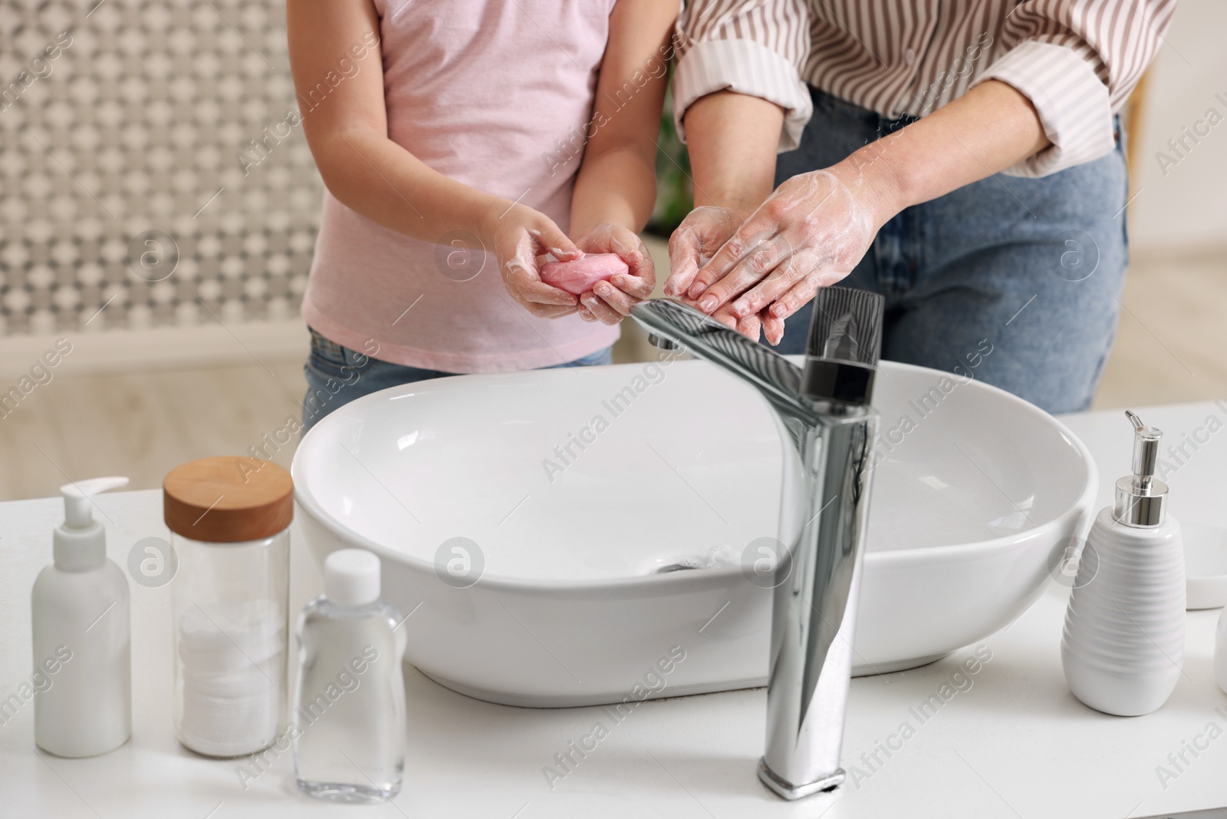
Question: Does the width of the clear glass bottle at (230, 603) exceed 200 mm? Format: JSON
Answer: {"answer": false}

Question: Range to the clear glass bottle at (230, 603)? Answer in millimeters. Format: JSON
Answer: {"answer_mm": 1056}

Question: For my lab report, what is the width of the white pump bottle at (83, 635)? Answer in millimeters. Format: JSON
Answer: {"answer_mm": 53}

